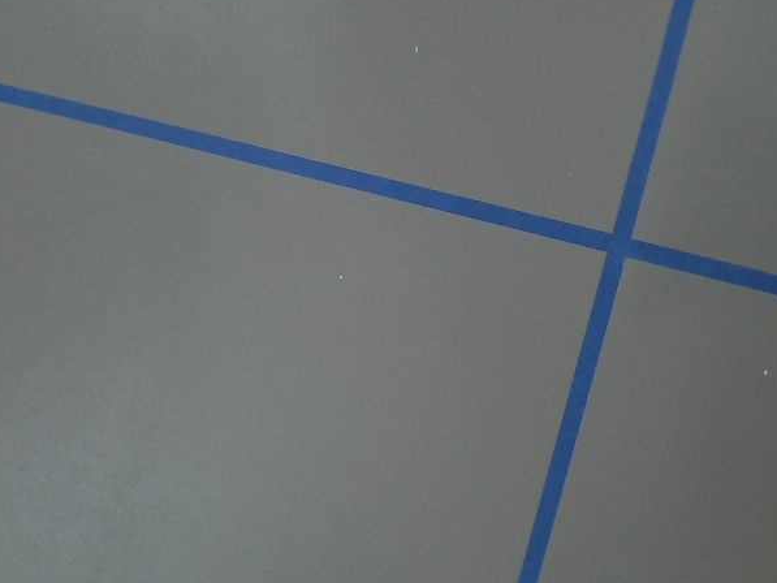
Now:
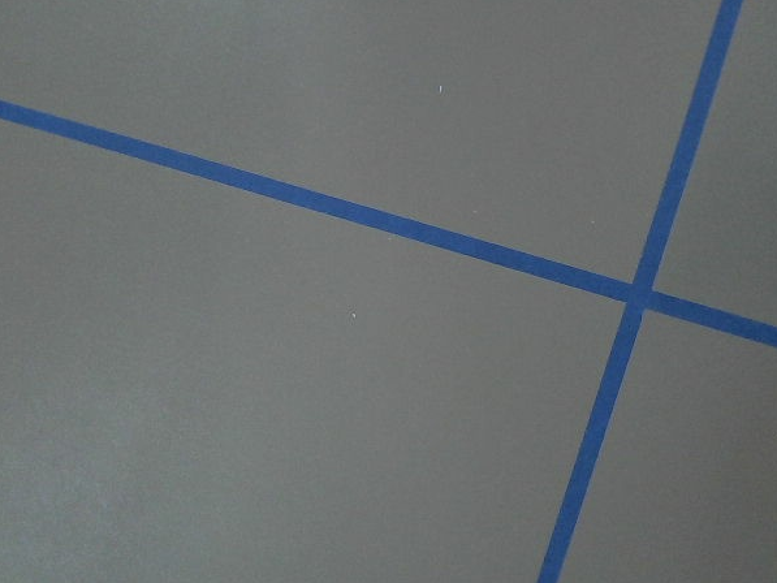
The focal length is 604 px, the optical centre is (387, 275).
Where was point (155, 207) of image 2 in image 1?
[139, 178]
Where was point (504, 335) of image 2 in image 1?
[489, 289]
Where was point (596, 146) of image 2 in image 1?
[572, 100]
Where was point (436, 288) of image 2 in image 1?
[420, 246]
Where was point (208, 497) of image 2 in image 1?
[202, 465]
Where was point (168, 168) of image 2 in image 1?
[150, 139]
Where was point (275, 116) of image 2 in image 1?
[255, 83]
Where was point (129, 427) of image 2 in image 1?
[120, 399]
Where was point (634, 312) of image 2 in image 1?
[615, 261]
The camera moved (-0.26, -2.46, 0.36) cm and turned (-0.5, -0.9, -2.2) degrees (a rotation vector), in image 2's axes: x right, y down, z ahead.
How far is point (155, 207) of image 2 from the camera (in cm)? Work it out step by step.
Same point in image 1: (139, 178)
Lens distortion: small
Without the rotation = (139, 178) rotated by (0.5, 0.9, 2.2) degrees = (154, 164)
Disparity in y = 164 − 207 = -43 px
Pixels from centre = 164 − 275 = -111 px
Depth = (focal length × move down − pixels from centre × move ahead) / disparity = (604 × (-2.46) − (-111) × 0.36) / (-43) = (-1485.84 − (-39.96)) / (-43) = -1445.88 / (-43) = 33.6 cm
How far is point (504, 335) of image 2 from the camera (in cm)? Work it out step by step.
Same point in image 1: (489, 289)
Lens distortion: small
Without the rotation = (489, 289) rotated by (0.5, 0.9, 2.2) degrees = (498, 288)
Disparity in y = 288 − 335 = -47 px
Pixels from centre = 288 − 275 = 13 px
Depth = (focal length × move down − pixels from centre × move ahead) / disparity = (604 × (-2.46) − 13 × 0.36) / (-47) = (-1485.84 − 4.68) / (-47) = -1490.52 / (-47) = 31.7 cm
